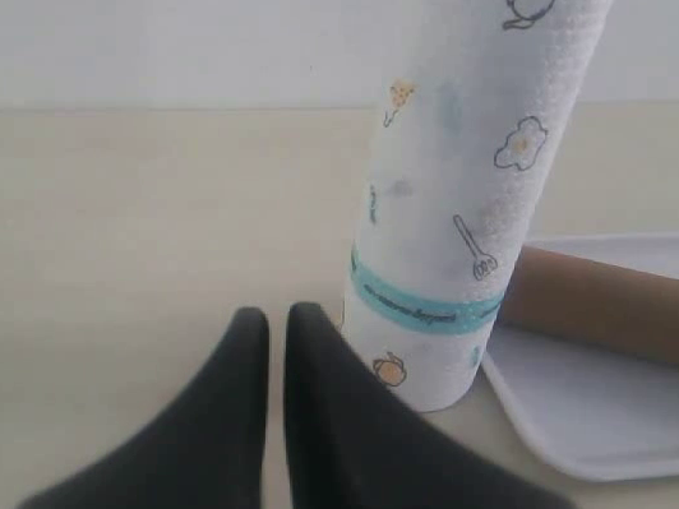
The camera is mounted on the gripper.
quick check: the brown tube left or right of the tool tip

Right.

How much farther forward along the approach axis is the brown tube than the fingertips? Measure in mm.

231 millimetres.

